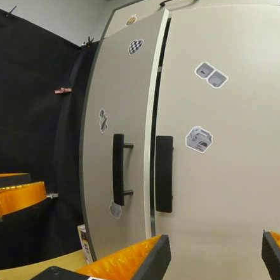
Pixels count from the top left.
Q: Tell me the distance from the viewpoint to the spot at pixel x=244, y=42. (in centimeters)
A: 28.3 centimeters.
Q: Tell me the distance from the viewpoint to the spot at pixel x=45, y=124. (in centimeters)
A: 113.2 centimeters.
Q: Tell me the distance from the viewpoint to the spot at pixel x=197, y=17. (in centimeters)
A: 33.7 centimeters.
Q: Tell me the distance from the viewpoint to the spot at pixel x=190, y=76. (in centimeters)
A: 32.9 centimeters.
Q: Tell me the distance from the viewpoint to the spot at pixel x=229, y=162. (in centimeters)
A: 28.7 centimeters.
